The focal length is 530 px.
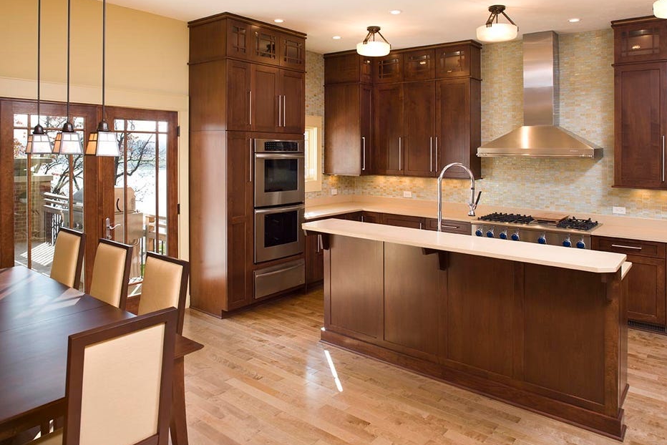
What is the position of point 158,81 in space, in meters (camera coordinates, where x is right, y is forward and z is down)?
(-1.64, 4.92, -1.32)

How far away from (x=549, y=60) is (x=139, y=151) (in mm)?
4117

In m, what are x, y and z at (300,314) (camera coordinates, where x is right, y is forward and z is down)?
(-0.33, 5.22, 0.91)

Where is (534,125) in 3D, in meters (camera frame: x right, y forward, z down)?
(2.07, 5.46, -1.00)

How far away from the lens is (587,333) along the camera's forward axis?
9.93 feet

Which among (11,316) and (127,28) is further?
(127,28)

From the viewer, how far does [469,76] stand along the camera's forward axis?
230 inches

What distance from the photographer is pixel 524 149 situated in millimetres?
5330

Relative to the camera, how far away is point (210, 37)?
4.94m

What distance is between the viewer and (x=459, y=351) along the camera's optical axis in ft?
11.7

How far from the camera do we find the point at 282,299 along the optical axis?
5.73 meters

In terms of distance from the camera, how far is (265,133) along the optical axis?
17.1ft

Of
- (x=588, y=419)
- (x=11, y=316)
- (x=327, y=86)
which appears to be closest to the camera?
(x=11, y=316)

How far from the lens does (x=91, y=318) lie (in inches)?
100

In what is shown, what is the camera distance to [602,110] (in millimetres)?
5321

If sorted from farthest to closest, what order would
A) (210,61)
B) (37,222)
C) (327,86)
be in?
(327,86) → (210,61) → (37,222)

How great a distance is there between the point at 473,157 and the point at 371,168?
1.29 m

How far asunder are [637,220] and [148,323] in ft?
16.1

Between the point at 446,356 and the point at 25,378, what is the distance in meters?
2.60

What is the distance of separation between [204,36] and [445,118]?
2783mm

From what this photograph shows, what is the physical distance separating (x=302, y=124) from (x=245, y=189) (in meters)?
1.07

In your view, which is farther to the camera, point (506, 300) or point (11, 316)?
point (506, 300)

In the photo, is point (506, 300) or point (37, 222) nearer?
point (506, 300)
